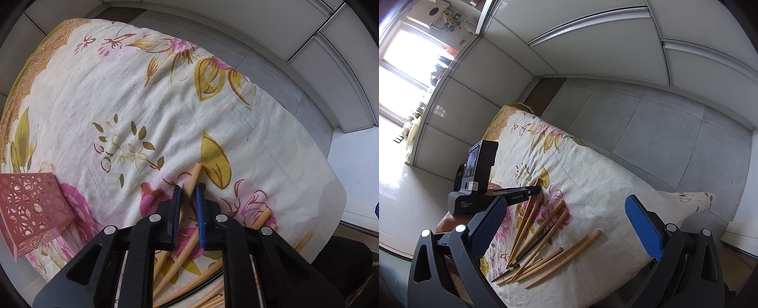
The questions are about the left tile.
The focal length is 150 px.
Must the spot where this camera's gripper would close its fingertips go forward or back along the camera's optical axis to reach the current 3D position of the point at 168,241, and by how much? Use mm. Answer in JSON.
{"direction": "back", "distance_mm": 63}

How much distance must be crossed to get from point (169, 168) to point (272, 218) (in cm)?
11.9

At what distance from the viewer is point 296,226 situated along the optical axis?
0.123 meters

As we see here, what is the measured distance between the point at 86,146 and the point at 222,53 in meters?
0.575

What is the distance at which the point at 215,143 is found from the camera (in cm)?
12.8

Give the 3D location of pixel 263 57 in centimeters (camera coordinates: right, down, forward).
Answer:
(32.3, -42.9, 47.1)

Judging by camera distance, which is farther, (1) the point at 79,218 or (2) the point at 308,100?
(2) the point at 308,100

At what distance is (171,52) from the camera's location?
0.133 metres

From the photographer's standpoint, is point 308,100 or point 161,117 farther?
point 308,100

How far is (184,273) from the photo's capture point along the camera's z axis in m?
0.123

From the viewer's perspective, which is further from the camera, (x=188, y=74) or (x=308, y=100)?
(x=308, y=100)

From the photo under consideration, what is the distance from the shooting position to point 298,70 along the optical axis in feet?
1.189

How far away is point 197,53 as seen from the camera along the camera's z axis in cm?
13.3

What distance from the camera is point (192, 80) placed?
130mm

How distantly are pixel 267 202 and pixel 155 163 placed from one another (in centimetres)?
11.4

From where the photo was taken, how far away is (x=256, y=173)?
4.98 inches

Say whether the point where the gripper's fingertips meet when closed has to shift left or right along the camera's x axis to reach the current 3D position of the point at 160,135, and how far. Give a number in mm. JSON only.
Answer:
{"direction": "left", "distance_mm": 26}

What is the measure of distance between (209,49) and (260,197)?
578mm

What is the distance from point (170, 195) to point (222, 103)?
0.319 ft

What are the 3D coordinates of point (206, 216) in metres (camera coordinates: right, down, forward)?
(0.011, 0.038, 0.084)

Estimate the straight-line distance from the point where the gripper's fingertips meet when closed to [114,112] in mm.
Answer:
109

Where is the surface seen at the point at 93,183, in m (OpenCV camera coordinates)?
(-0.101, 0.029, 0.128)

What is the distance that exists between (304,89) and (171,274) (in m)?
0.756

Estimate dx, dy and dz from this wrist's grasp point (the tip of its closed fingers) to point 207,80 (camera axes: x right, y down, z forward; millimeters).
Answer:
(18, -108, 0)

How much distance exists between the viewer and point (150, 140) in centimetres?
12.9
